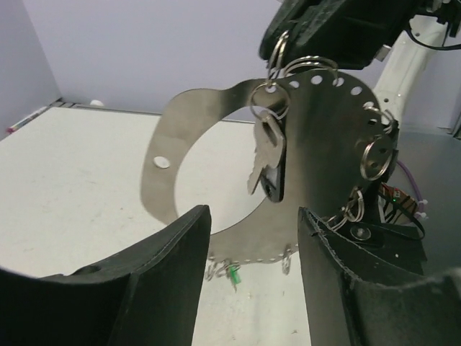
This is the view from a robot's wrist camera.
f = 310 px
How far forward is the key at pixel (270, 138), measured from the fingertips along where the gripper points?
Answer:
1.8cm
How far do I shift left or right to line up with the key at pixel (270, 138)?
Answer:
right 0.8cm
